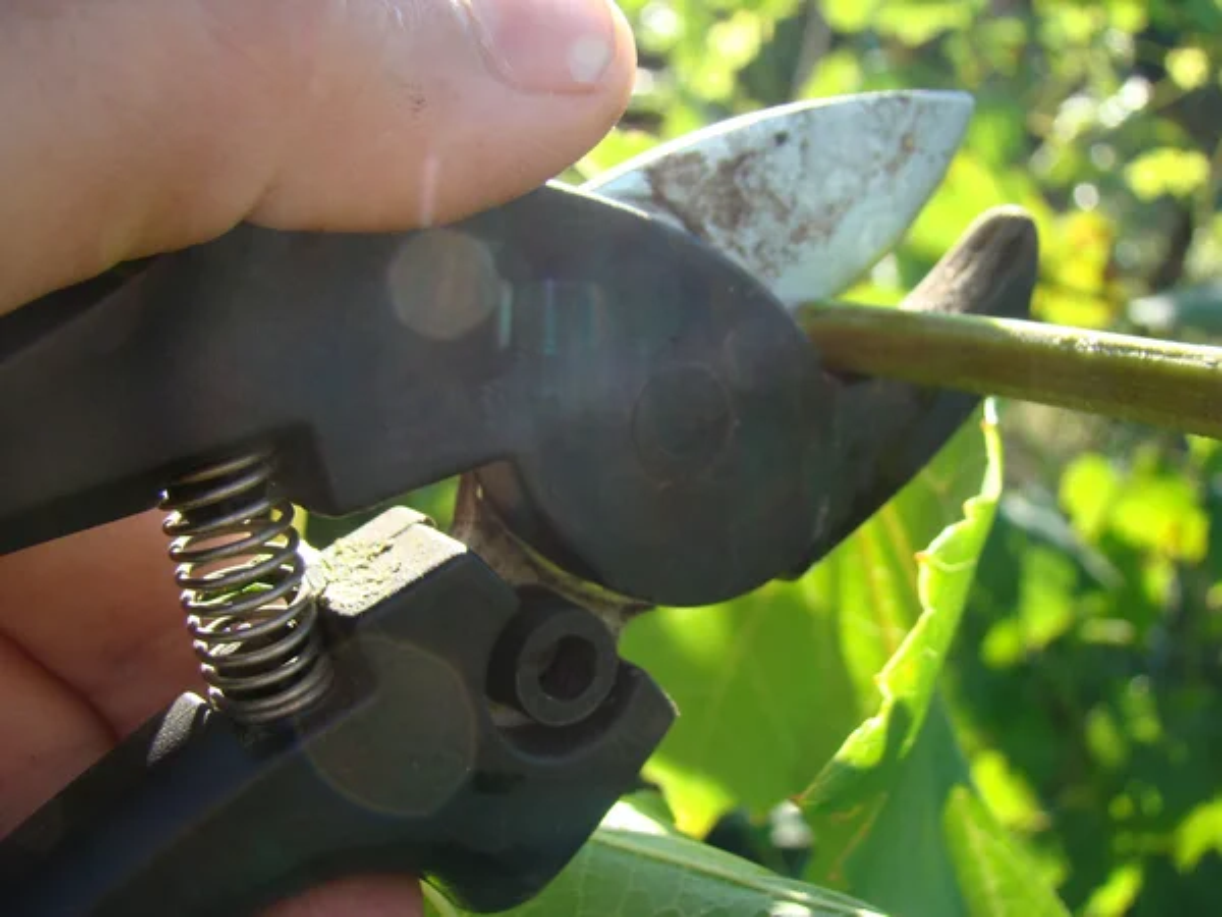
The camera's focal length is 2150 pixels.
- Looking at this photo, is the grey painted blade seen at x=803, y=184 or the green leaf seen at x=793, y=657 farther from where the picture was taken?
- the green leaf
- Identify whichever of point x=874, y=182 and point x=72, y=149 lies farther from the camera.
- point x=874, y=182
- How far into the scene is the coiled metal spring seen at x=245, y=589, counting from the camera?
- 211 millimetres
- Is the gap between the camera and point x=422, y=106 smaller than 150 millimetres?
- no
